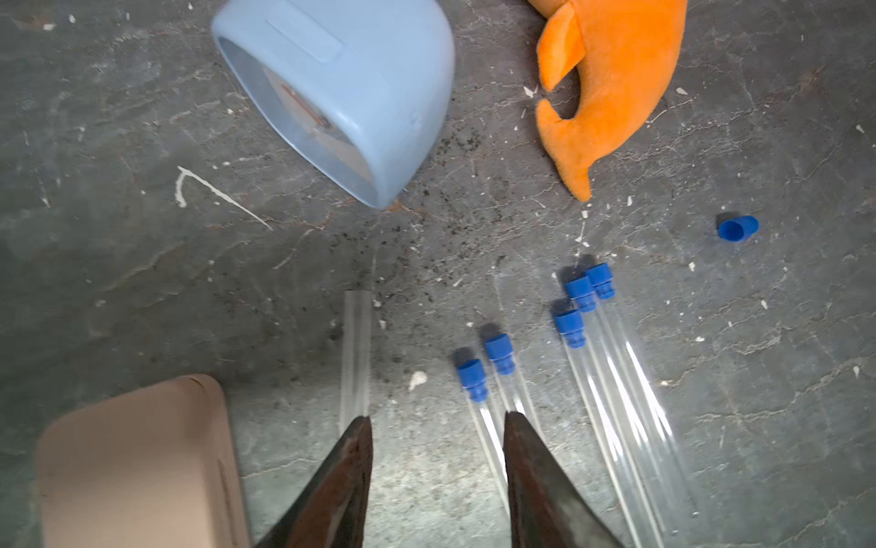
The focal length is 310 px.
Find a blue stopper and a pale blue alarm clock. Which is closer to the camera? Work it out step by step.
Blue stopper: pixel (740, 227), depth ≈ 22.3 cm
Pale blue alarm clock: pixel (342, 69), depth ≈ 11.3 cm
Comparison: 11.3 < 22.3
Closer: pale blue alarm clock
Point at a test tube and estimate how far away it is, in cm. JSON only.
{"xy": [500, 350], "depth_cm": 18.4}
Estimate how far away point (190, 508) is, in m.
0.143
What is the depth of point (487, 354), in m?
0.197
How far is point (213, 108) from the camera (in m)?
0.203
